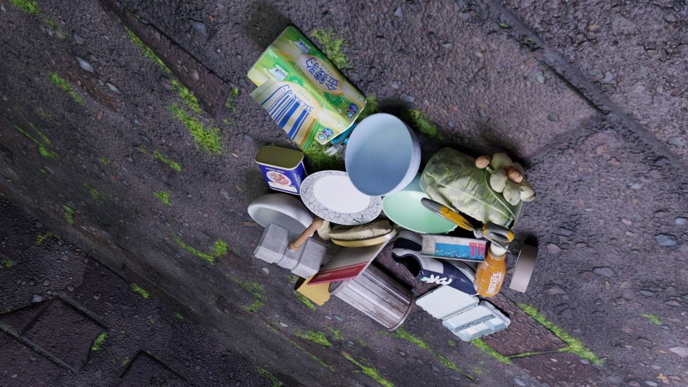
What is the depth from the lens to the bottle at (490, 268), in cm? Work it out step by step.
Edges: (499, 246), (482, 296)
Actual size across the line of sight ≈ 11.1 cm
Apparent size = √((499 − 482)² + (296 − 246)²) = 53 px
Focal length ≈ 490 px
Depth = focal length × actual size ÷ apparent size = 490 × 11.1 ÷ 53 = 102.6 cm
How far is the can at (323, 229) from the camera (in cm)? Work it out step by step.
Edges: (324, 220), (324, 240)
Actual size across the line of sight ≈ 5.1 cm
Apparent size = 240 − 220 = 20 px
Depth = focal length × actual size ÷ apparent size = 490 × 5.1 ÷ 20 = 125.0 cm
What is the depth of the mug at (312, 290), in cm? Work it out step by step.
Edges: (296, 281), (329, 296)
Actual size across the line of sight ≈ 11.0 cm
Apparent size = √((329 − 296)² + (296 − 281)²) = 36 px
Depth = focal length × actual size ÷ apparent size = 490 × 11.0 ÷ 36 = 149.7 cm
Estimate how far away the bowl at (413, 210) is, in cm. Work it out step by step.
Edges: (415, 175), (452, 231)
Actual size across the line of sight ≈ 12.9 cm
Apparent size = √((452 − 415)² + (231 − 175)²) = 67 px
Depth = focal length × actual size ÷ apparent size = 490 × 12.9 ÷ 67 = 94.3 cm
